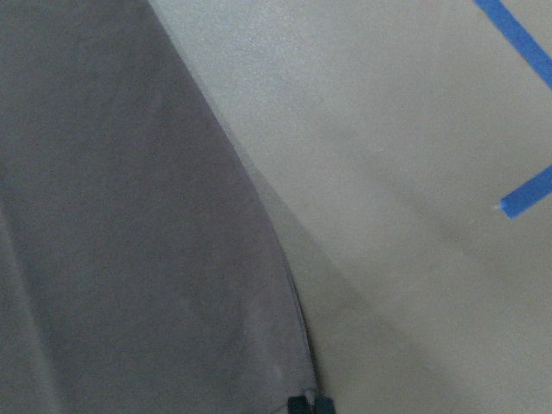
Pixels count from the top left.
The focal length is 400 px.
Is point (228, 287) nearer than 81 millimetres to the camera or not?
No
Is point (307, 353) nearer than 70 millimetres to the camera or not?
No
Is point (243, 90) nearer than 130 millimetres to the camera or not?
No
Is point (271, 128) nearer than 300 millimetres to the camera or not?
Yes
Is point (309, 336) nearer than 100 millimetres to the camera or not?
No
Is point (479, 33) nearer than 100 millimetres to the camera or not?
No
